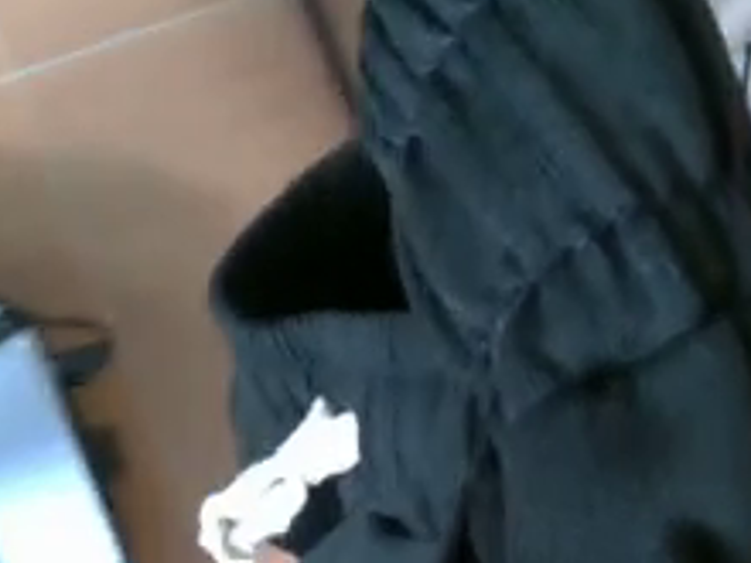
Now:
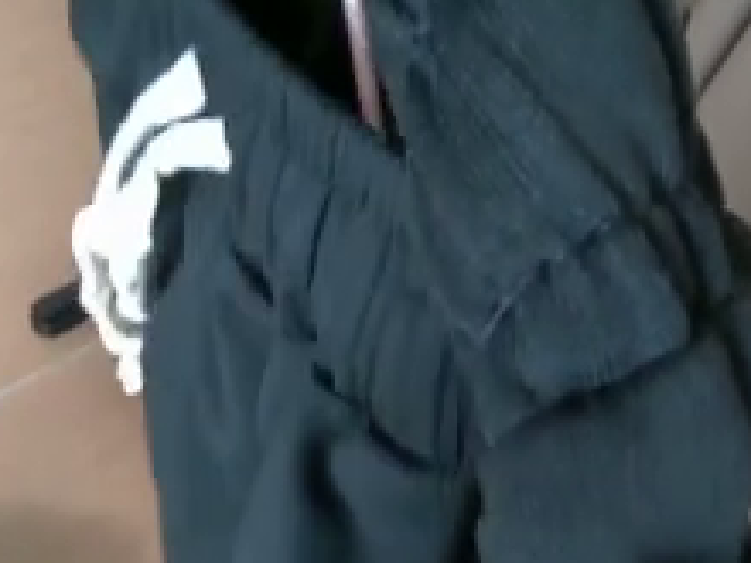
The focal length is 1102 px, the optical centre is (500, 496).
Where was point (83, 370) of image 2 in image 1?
[223, 26]
